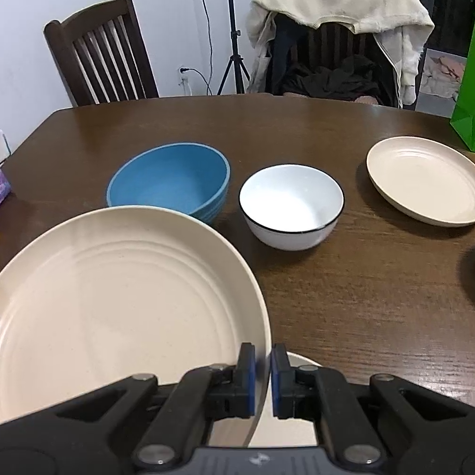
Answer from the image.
### Which has the lower depth value, the smaller bowl located at <292, 206> or the cream plate located at <122, 291>?
The cream plate.

### Does the smaller bowl located at <292, 206> measure less than 24 cm from side to side? Reply YES or NO.
YES.

### How distant is the cream plate located at <122, 291> from the smaller bowl located at <292, 206>? In cm, please.
27.2 cm.

### Tell me how far into the scene the larger bowl located at <182, 176> sits, measured from the camera. In cm, please.
44.8 cm.

